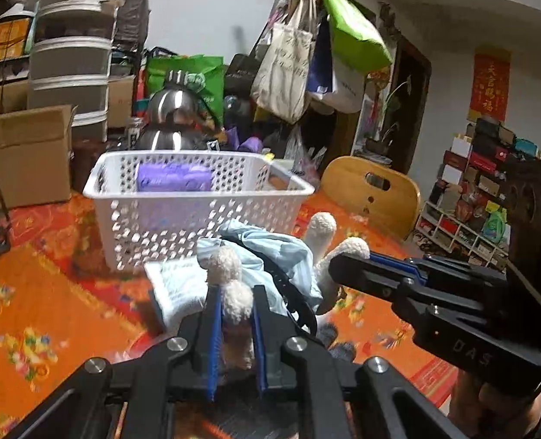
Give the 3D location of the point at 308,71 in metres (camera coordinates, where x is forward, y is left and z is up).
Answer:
(0.914, -0.164, 0.570)

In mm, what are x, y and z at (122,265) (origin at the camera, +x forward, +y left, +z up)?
(302, 189, -60)

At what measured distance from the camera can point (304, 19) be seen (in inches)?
34.00

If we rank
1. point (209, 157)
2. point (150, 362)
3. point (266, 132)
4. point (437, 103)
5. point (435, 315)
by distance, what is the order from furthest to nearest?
point (437, 103)
point (266, 132)
point (209, 157)
point (435, 315)
point (150, 362)

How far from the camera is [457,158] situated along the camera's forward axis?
2.243 meters

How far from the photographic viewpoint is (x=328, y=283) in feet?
0.527

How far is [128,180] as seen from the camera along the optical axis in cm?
42.6

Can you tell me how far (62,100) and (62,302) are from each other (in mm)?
497

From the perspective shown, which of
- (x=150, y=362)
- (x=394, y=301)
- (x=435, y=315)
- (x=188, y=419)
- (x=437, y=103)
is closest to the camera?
(x=150, y=362)

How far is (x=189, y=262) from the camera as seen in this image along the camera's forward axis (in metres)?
0.278

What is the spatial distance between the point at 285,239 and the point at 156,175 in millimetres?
278

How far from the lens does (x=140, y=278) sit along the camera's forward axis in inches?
12.42

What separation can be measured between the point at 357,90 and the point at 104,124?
98.0 centimetres

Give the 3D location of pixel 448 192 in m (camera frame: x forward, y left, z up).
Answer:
(2.383, -1.911, 0.289)

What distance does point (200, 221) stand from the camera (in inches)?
12.18

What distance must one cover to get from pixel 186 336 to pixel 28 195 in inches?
21.88

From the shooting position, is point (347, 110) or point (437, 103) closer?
point (347, 110)

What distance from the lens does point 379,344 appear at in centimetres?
29.6

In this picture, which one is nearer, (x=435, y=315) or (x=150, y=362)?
(x=150, y=362)

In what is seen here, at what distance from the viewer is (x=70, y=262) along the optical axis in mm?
299

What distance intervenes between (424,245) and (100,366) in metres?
3.106

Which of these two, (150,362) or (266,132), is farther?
(266,132)

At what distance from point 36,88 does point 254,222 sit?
61.0 cm
